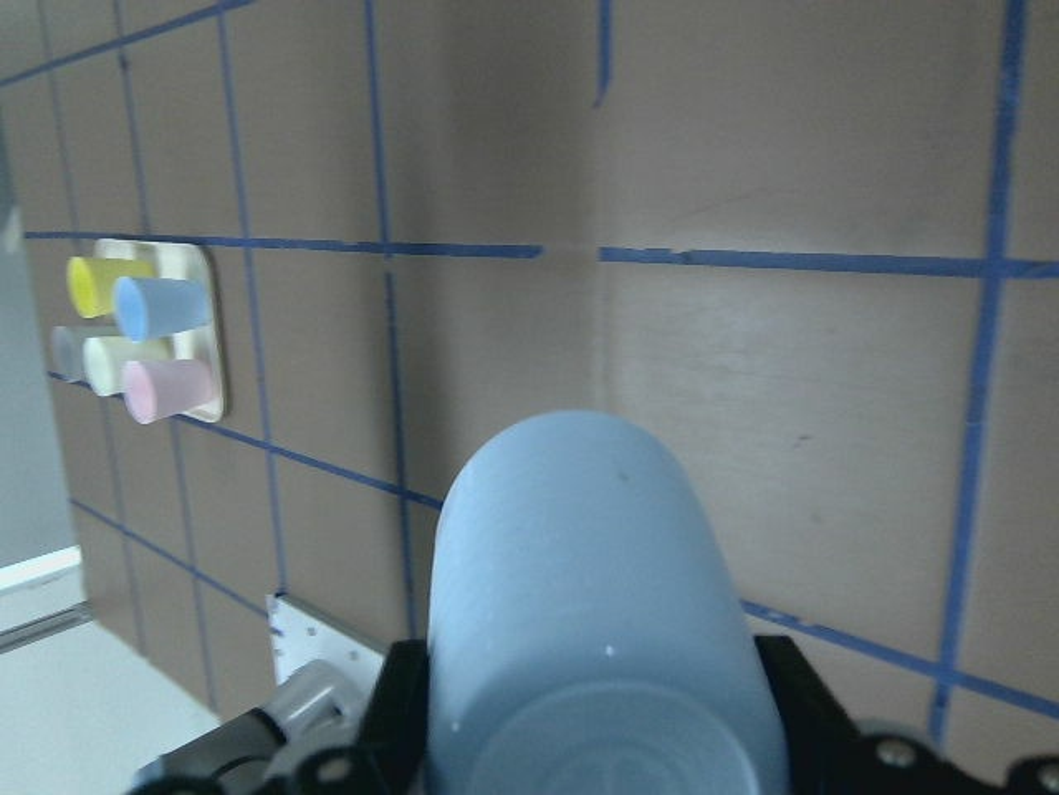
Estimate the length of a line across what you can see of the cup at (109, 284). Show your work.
Real span ~ 6.7 cm
Opposite edges: (109, 311), (111, 258)
Span in pixels = sqrt((111 - 109)**2 + (311 - 258)**2) = 53 px
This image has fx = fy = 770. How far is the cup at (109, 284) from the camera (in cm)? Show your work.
Distance from the camera = focal length * real span / span in pixels = 770 * 6.7 / 53 = 97.3 cm
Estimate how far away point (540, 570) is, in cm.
13.8
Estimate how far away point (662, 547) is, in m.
0.14
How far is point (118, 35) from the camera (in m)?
0.92
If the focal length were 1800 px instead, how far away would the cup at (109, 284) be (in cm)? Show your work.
Distance from the camera = focal length * real span / span in pixels = 1800 * 6.7 / 53 = 227.5 cm
